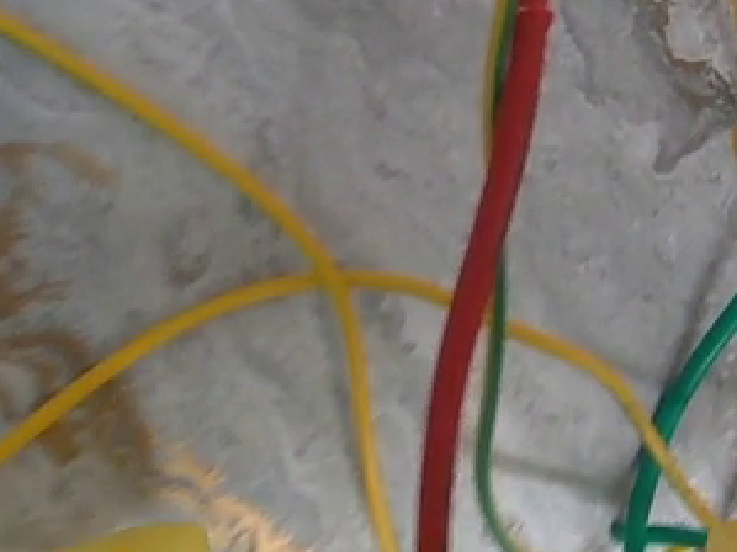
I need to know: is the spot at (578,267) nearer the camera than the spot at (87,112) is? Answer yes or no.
No

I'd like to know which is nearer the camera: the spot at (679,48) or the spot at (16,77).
The spot at (16,77)

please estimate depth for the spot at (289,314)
Approximately 0.106 metres

